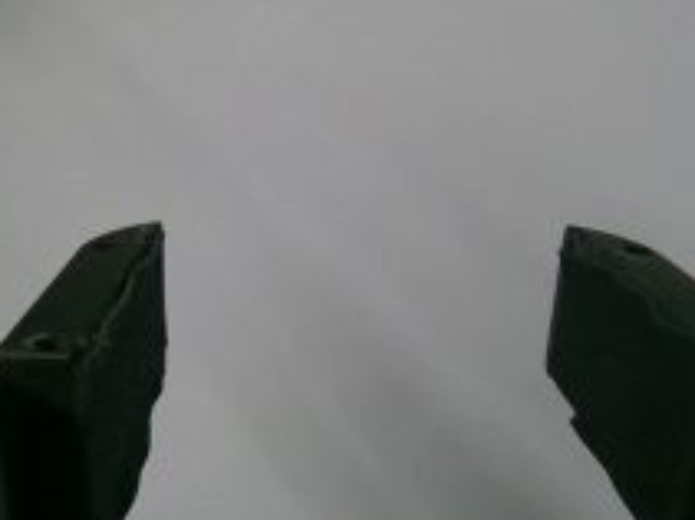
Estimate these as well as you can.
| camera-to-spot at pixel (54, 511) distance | 2.8 in. |
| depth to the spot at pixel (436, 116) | 9.0 in. |
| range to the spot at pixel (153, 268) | 3.6 in. |
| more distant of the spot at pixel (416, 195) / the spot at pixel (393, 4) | The spot at pixel (393, 4). |
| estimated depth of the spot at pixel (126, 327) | 3.2 in. |
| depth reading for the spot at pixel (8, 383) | 2.7 in. |
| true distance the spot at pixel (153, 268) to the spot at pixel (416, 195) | 5.3 in. |
